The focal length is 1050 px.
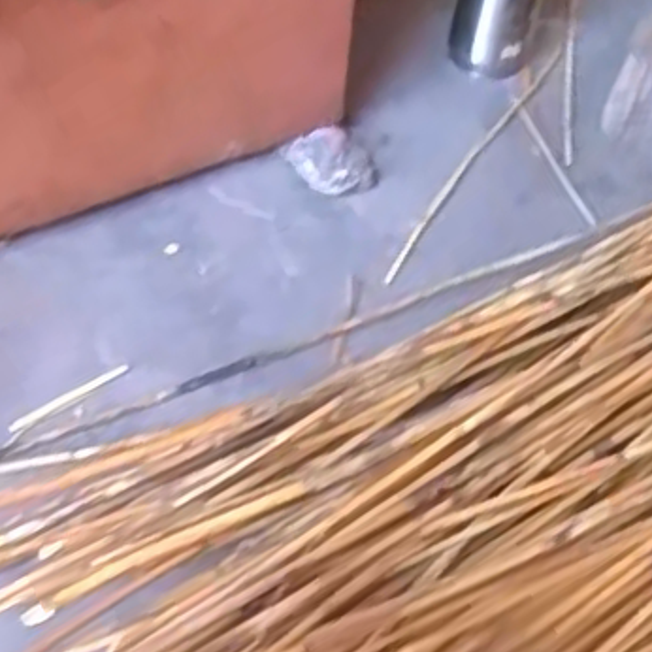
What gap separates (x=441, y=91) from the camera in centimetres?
111.5

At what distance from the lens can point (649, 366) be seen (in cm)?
80.5

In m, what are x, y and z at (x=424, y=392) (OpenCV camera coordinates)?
(0.075, 0.052, 0.803)

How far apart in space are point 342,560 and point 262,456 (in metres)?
0.123

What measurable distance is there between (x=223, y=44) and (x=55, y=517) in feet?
1.323

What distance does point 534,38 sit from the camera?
3.761ft

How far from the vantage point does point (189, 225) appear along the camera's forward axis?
0.977 meters

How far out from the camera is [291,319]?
91.3cm

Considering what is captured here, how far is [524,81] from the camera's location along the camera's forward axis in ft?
3.671

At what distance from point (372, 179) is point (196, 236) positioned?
0.179 metres

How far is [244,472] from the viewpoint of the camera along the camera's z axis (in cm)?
75.6

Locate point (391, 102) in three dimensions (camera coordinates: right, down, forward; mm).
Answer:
(66, -224, 1103)

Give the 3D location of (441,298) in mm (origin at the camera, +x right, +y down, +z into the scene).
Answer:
(99, -22, 913)

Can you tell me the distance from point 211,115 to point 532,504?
44.9cm

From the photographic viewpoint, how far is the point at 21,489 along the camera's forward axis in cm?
76.8

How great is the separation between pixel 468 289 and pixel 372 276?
0.088 meters

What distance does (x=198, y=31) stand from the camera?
0.859 m

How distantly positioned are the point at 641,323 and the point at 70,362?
0.460m
